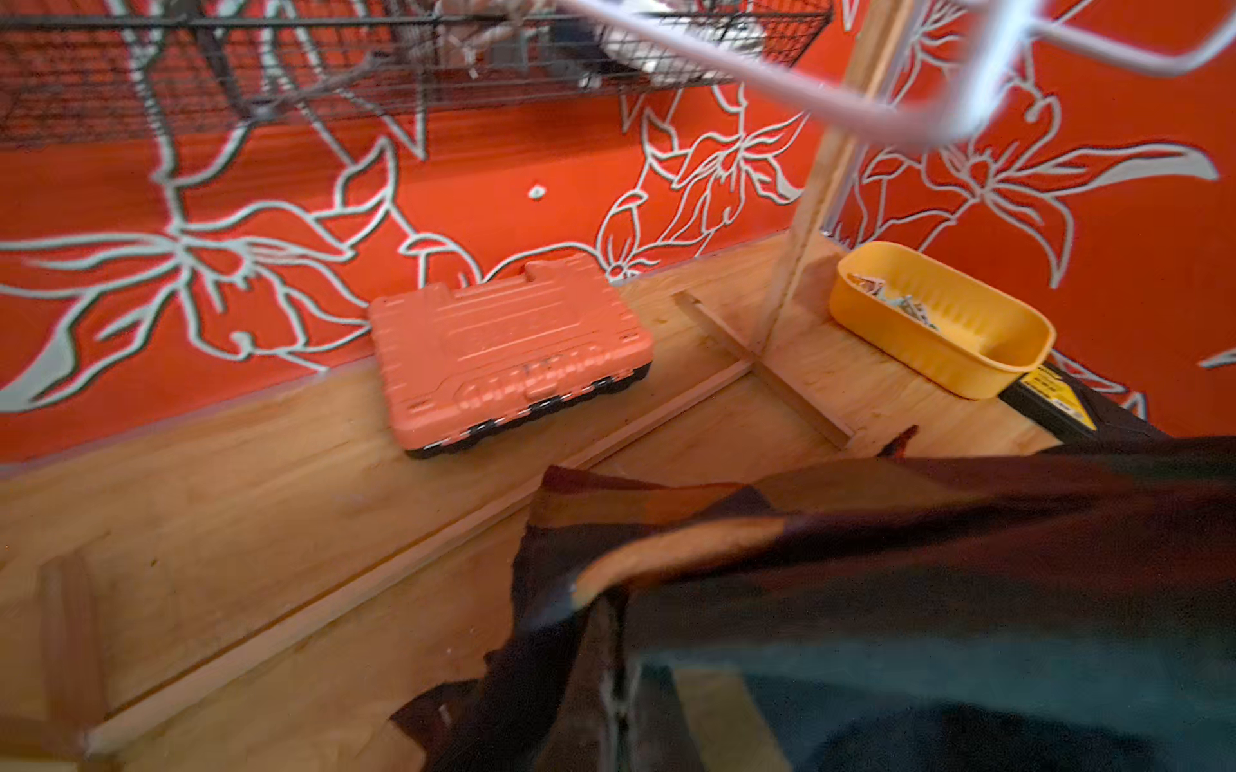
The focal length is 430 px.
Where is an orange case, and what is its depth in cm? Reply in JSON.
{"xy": [486, 352], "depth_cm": 43.4}
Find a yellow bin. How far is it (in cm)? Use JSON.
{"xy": [993, 341], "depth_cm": 59.1}
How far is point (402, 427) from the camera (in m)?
0.374
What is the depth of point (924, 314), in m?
0.626
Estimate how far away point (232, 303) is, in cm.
41.3
